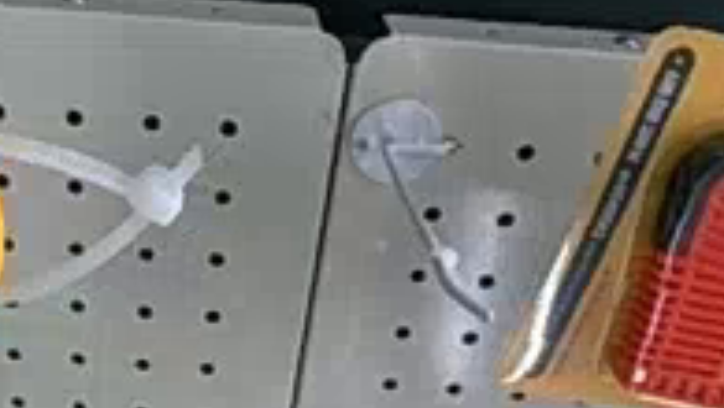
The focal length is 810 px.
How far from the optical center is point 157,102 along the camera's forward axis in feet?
0.960

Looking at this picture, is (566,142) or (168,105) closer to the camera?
(168,105)

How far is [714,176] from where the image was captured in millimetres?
232

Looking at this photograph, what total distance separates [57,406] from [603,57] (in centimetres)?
27.2

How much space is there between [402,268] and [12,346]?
0.573ft

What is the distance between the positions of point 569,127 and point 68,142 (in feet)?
0.616

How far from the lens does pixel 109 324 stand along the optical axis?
0.336 m

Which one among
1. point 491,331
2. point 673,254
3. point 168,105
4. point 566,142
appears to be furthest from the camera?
point 491,331

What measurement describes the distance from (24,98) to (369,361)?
0.609ft

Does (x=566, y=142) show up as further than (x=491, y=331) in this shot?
No

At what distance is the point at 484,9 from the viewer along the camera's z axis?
1.059 feet

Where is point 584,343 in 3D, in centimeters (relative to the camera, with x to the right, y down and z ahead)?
(6.7, 4.4, 26.7)

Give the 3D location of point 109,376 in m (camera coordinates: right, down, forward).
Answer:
(-0.115, 0.079, 0.350)

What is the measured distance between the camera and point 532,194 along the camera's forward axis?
0.331m

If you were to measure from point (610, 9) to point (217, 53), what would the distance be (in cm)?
14.9

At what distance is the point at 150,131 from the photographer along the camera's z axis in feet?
0.976

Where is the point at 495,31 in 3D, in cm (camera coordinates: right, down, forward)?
(4.6, -6.2, 31.3)

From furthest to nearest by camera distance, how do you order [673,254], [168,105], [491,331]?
1. [491,331]
2. [168,105]
3. [673,254]

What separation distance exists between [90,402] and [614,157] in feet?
0.815

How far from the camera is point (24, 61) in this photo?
0.911 feet

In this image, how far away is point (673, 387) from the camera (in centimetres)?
27.0

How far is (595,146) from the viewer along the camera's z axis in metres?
0.325

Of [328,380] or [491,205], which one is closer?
[491,205]
